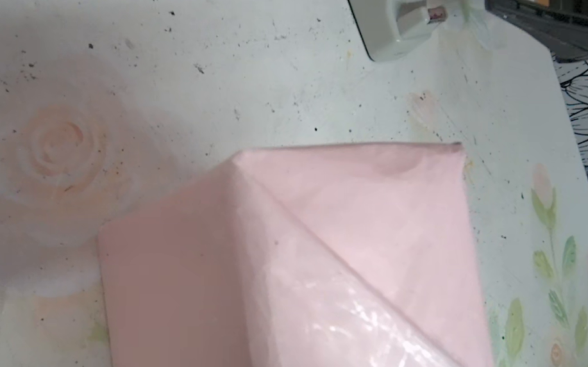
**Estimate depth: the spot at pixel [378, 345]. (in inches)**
~3.7 inches

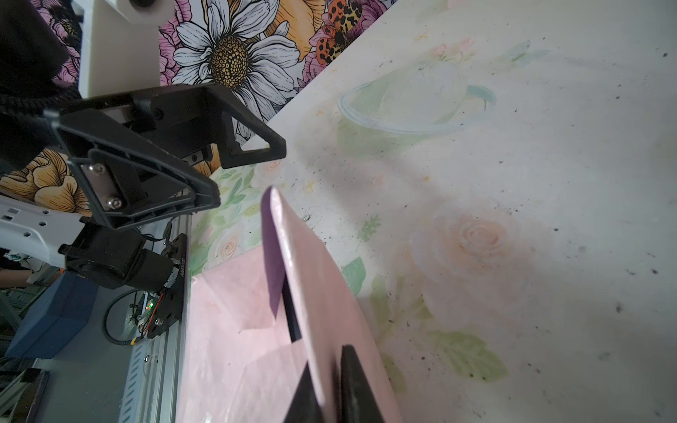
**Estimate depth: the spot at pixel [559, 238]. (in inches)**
~7.2 inches

